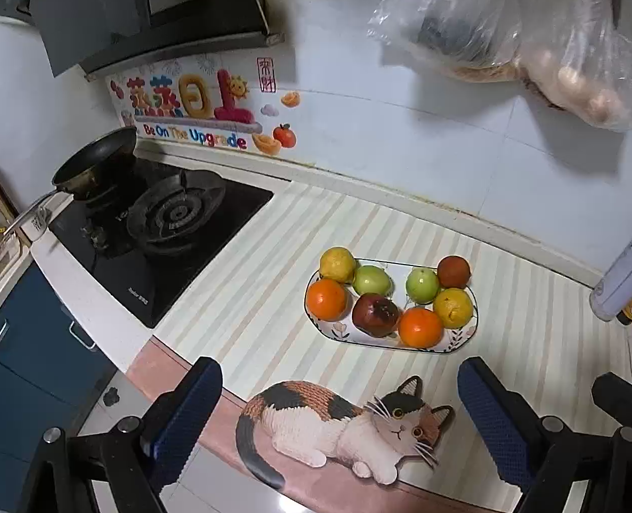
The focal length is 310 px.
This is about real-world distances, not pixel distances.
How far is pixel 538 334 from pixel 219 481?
115.4cm

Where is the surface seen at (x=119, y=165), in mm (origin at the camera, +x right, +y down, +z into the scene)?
(-569, -266, 730)

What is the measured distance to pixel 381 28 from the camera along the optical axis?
0.938 feet

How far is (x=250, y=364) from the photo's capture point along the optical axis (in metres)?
0.441

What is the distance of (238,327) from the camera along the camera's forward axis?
19.02 inches

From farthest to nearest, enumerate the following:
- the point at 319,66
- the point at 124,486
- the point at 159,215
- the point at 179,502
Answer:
the point at 179,502 > the point at 159,215 > the point at 319,66 > the point at 124,486

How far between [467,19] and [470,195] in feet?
1.145

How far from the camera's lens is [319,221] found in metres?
0.630

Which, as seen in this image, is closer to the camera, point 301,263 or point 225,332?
point 225,332

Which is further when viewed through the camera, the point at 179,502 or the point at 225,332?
the point at 179,502

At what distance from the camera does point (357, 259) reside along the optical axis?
52.4 centimetres

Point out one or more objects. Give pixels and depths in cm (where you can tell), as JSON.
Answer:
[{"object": "orange", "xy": [327, 299], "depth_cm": 44.2}, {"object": "oval patterned plate", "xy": [464, 340], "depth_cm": 41.0}, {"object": "black gas hob", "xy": [160, 236], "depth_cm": 59.4}, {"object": "frying pan", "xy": [94, 163]}, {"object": "dark red apple", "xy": [377, 314], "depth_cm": 40.8}, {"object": "reddish-orange fruit", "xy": [454, 272], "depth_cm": 43.8}]

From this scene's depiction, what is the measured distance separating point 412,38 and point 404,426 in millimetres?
495

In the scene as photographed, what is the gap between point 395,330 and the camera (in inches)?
17.55

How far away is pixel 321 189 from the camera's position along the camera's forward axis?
0.700 m

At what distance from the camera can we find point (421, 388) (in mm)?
395

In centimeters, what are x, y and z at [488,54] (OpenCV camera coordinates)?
(21.0, -26.1, 28.2)

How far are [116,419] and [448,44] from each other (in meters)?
1.655
